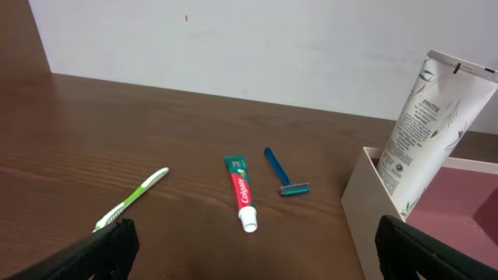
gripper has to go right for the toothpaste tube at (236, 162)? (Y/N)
N

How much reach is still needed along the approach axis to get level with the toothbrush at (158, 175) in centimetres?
22.1 cm

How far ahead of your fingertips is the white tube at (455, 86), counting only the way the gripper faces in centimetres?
13.4 cm

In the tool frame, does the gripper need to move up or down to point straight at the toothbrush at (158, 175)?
down

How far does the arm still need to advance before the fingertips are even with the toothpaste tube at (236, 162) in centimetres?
26.3 cm

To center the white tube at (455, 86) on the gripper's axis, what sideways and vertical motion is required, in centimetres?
right: 16.9 cm, then up: 2.2 cm

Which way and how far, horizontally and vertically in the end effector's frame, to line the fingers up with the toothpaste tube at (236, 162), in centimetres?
left: 2.3 cm, then down: 12.8 cm

